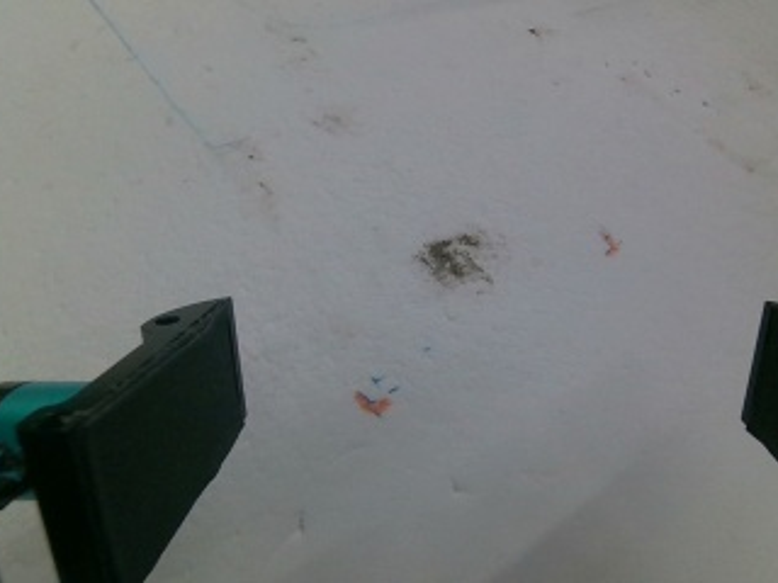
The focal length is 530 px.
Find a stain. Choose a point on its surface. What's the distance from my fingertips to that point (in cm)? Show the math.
Where the fingertips would meet: pixel (488, 321), depth ≈ 11.2 cm
Stain: pixel (448, 256), depth ≈ 16.2 cm
Ahead = object depth - fingertip depth = 16.2 - 11.2 = 5.0 cm
Right of the fingertips ≈ -0.7 cm
Down from the fingertips ≈ -1.7 cm
Distance = sqrt(ahead^2 + right^2 + down^2) = sqrt(5.0^2 + (-0.7)^2 + (-1.7)^2) = 5.3 cm
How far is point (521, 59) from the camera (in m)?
0.24
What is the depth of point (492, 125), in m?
0.21
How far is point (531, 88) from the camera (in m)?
0.23
